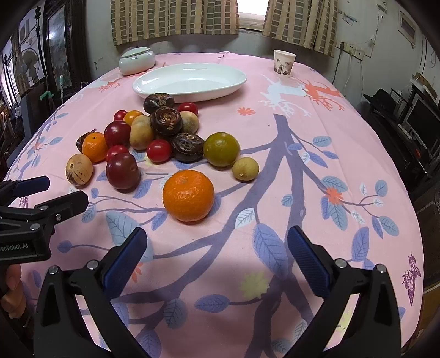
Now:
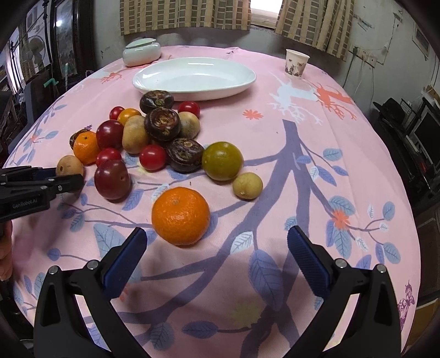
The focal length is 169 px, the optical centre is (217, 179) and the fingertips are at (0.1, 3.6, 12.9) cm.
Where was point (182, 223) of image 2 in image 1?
[191, 196]
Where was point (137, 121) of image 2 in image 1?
[142, 119]
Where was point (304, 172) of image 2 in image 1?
[296, 157]
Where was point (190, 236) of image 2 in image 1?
[198, 209]
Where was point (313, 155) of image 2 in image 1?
[303, 142]
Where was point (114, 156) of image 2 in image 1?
[123, 151]
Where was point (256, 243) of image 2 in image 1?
[258, 217]
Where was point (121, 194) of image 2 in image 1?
[131, 183]
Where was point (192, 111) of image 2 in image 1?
[191, 110]
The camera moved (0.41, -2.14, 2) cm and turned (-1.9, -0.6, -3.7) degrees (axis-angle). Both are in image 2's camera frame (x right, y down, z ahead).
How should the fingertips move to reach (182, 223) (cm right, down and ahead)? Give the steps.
Match in image 1: (191, 196)
Lens distortion: small
Corrected for the turn = (191, 196) rotated by (1.9, 0.6, 3.7) degrees = (192, 189)
Shift in y = 189 - 223 = -34 px
Pixels from centre = 189 - 179 = 10 px
Depth = (focal length · move down - pixels from centre · move ahead) / shift = (169 · (-2.14) - 10 · 2) / (-34) = (-361.66 - 20) / (-34) = -381.66 / (-34) = 11.2 cm
Right of the camera = (x - centre x) · depth / focal length = (182 - 217) · 11.2 / 169 = -2.3 cm
Down from the camera = (y - centre y) · depth / focal length = (223 - 179) · 11.2 / 169 = 2.9 cm
From the fingertips = (right, down, depth) - fingertips = (-2.3, 2.9, 11.2) - (0.1, 3.6, 12.9) = (-2.4, -0.7, -1.7) cm
If I closed now, would that point be between the fingertips? maybe
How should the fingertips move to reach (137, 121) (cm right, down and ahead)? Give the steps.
Match in image 1: (142, 119)
Lens distortion: noticeable, but triangulation still works here
Corrected for the turn = (142, 119) rotated by (1.9, 0.6, 3.7) degrees = (147, 108)
Shift in y = 108 - 121 = -13 px
Pixels from centre = 108 - 179 = -71 px
Depth = (focal length · move down - pixels from centre · move ahead) / shift = (169 · (-2.14) - (-71) · 2) / (-13) = (-361.66 - (-142)) / (-13) = -219.66 / (-13) = 16.9 cm
Right of the camera ≈ -9.2 cm
Down from the camera ≈ -6.7 cm
From the fingertips = (right, down, depth) - fingertips = (-9.2, -6.7, 16.9) - (0.1, 3.6, 12.9) = (-9.3, -10.3, 4.0) cm
If I closed now, would that point be between the fingertips? no
